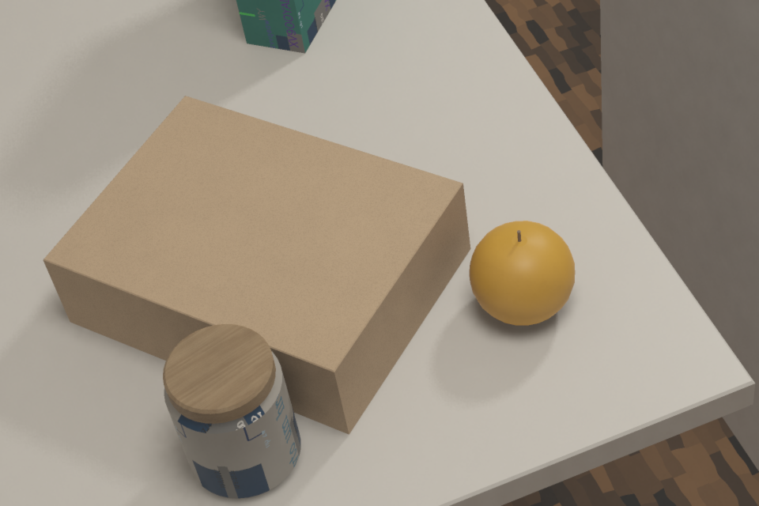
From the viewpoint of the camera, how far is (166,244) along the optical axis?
114.5 centimetres

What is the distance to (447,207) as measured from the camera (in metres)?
1.138

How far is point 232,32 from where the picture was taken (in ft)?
4.662

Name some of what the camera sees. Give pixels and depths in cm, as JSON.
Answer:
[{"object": "jar", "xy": [232, 410], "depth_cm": 100.3}]

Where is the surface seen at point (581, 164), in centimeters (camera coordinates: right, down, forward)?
(16.7, -7.3, 125.6)

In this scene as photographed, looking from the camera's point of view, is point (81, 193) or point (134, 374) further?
point (81, 193)

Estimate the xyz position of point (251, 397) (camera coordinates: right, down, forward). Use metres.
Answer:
(-0.085, 0.095, 1.006)

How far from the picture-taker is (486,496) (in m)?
1.067

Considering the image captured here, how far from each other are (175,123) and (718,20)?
74.0 cm

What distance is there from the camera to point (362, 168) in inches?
46.21

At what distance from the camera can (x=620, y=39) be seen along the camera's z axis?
2022mm

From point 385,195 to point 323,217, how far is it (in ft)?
0.163

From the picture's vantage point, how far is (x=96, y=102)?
137.9cm

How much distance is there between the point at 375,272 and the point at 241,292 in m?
0.098

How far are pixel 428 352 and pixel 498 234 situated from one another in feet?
0.343

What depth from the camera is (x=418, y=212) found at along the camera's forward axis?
3.727 ft

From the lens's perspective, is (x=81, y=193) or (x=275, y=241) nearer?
(x=275, y=241)

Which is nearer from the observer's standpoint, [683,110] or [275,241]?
[275,241]
